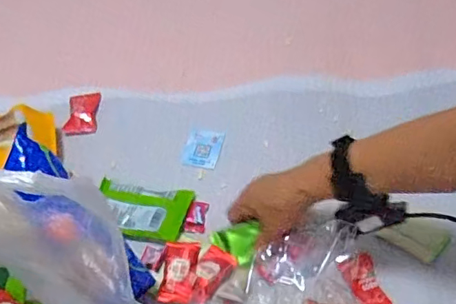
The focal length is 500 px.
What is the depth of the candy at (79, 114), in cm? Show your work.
Endpoints: (81, 94), (81, 135)
True span: about 5.9 cm
Span in the image = 135 - 94 = 41 px
Distance = focal length * true span / span in the image = 500 * 5.9 / 41 = 72.0 cm
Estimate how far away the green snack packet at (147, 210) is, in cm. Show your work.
Endpoints: (99, 187), (194, 201)
True span: about 11.7 cm
Span in the image = sqrt((194 - 99)^2 + (201 - 187)^2) = 96 px
Distance = focal length * true span / span in the image = 500 * 11.7 / 96 = 60.9 cm
